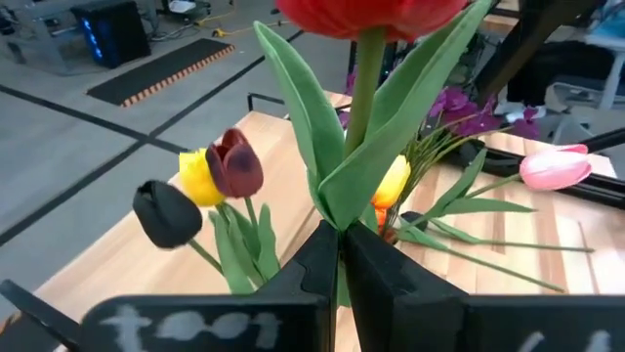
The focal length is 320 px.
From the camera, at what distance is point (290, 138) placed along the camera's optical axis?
1.669 feet

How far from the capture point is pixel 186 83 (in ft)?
9.029

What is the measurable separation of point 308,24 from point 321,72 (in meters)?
3.032

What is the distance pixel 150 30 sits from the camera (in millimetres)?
3436

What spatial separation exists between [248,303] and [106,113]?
2828mm

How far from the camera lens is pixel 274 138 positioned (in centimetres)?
50.9

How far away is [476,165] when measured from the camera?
1.031 ft

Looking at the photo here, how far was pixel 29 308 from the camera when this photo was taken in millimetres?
265

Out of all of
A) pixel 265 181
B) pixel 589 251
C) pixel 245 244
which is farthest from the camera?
pixel 589 251

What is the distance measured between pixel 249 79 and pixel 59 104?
4.903ft

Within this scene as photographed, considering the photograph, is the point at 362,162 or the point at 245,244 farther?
the point at 245,244

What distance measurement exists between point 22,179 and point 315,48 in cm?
272.9

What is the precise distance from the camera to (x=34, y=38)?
2.813m

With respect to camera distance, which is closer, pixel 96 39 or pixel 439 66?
pixel 439 66

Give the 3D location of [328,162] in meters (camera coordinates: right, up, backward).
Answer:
(0.005, 0.005, -0.107)

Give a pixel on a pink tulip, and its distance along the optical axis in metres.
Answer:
(556, 166), 0.245 metres

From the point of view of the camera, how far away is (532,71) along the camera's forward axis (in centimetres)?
197.0

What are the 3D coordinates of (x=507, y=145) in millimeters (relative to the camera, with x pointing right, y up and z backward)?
(467, 82, -760)
